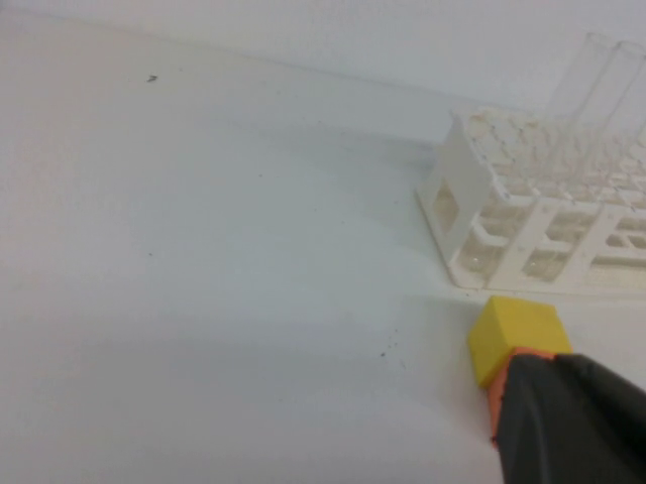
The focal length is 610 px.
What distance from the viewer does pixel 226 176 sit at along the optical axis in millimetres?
405

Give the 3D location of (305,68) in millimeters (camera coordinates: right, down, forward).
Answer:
(-11, -171, 576)

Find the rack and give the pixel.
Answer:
[525, 216]

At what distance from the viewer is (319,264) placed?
350 millimetres

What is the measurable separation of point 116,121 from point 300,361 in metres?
0.25

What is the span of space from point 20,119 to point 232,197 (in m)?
0.16

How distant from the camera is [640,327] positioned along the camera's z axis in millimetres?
357

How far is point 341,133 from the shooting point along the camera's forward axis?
0.49 m

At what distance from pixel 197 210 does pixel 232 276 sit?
0.207 ft

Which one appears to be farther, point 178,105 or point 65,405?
point 178,105

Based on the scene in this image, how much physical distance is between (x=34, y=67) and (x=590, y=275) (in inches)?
16.97

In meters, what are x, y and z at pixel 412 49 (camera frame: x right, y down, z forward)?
(0.089, -0.186, 0.569)

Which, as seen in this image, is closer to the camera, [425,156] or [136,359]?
[136,359]

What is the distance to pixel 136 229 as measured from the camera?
0.34 metres

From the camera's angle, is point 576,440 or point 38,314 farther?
point 38,314

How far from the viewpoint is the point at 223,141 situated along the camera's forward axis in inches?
17.39

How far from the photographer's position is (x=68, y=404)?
0.25 metres

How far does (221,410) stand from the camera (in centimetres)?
25.9
